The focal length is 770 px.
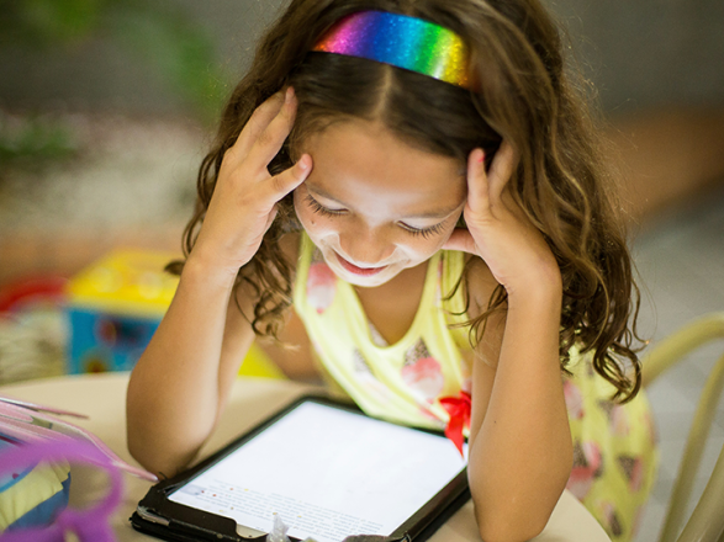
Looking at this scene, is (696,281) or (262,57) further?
(696,281)

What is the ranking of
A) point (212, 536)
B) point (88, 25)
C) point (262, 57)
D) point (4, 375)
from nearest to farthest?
point (212, 536), point (262, 57), point (4, 375), point (88, 25)

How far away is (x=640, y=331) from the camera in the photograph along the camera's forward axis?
8.16 ft

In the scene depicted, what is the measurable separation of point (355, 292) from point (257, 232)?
240mm

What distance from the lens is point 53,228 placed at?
2.67m

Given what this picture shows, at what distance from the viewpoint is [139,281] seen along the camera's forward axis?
2.03m

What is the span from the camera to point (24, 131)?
304 centimetres

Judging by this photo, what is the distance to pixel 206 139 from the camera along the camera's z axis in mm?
1006

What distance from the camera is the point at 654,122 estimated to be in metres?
3.98

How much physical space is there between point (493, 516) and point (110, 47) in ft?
11.2

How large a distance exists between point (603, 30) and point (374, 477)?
365cm

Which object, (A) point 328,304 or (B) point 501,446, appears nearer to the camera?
(B) point 501,446

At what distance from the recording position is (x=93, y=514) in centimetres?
53

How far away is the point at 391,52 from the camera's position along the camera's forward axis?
68 centimetres

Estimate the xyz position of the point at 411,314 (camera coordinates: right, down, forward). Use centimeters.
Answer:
(7, 6, 102)

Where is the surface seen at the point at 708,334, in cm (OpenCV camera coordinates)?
(43, 8, 93)

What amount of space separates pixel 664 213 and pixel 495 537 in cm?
361

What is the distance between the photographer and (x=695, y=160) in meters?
4.22

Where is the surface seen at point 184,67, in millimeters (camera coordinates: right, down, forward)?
(-626, -720, 2728)

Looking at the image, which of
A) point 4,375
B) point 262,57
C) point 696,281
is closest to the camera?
point 262,57

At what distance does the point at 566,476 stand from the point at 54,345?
1.86 m

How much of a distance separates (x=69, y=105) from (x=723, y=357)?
3427mm

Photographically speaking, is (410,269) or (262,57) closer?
(262,57)
